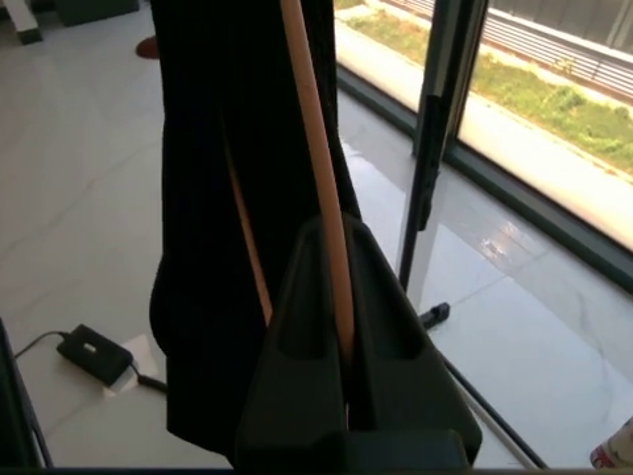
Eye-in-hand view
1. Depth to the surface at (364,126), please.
approx. 149.5 centimetres
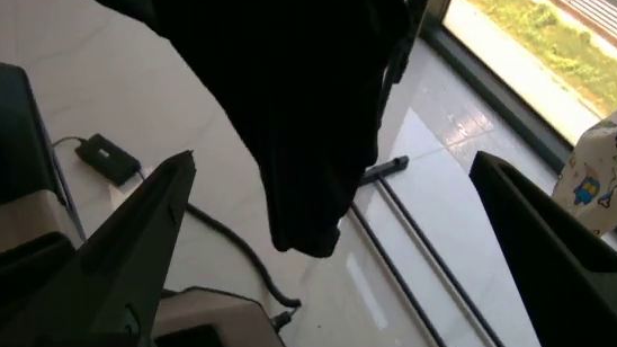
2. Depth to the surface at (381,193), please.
approx. 98.0 centimetres
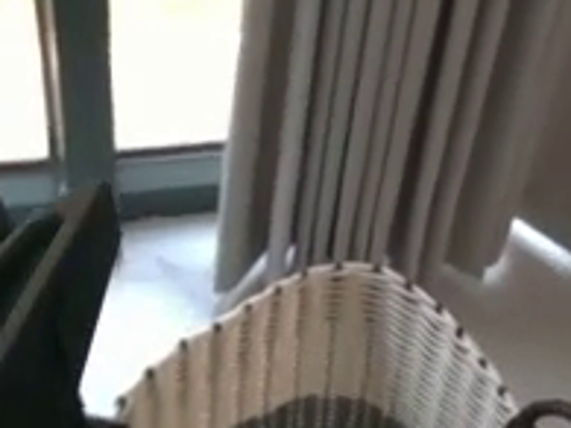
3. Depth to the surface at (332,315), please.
approx. 92.1 centimetres
